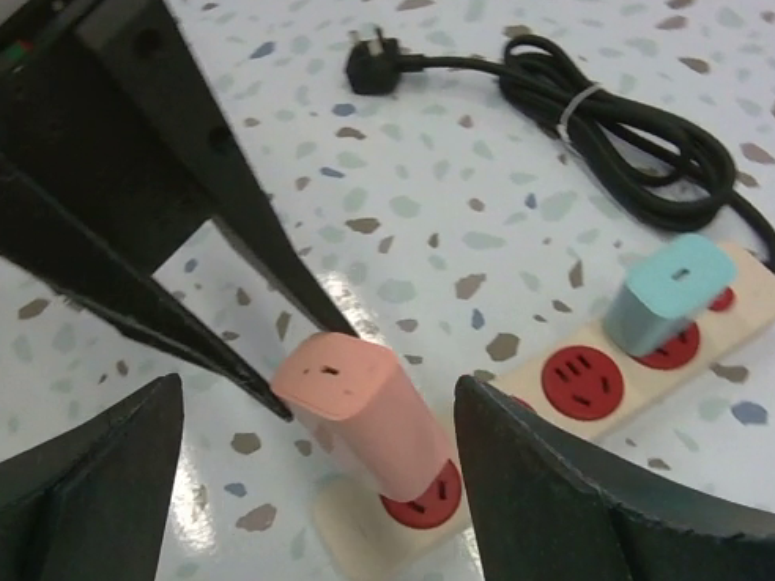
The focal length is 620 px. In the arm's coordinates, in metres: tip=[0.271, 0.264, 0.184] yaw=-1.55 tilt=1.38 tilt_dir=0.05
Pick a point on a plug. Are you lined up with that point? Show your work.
Plug: at (370, 418)
Spot straight below the gripper: (331, 425)
Gap right in the image ≈ 0.011 m
Gap up in the image ≈ 0.000 m
Image right, in the arm's axes = (cos(yaw), sin(yaw)) = (cos(-1.55), sin(-1.55)) = (0.021, -1.000)
Image up, in the arm's axes = (-sin(yaw), cos(yaw)) = (1.000, 0.021)
Move = gap right × image right + gap up × image up = 0.011 × (0.021, -1.000) + 0.000 × (1.000, 0.021) = (0.000, -0.011) m
Goal = tip + move = (0.271, 0.264) + (0.000, -0.011) = (0.271, 0.253) m
Distance to move = √(0.000² + (-0.011)²) = 0.011 m
Lined up (within 0.02 m)? 0.011 < 0.02, so yes
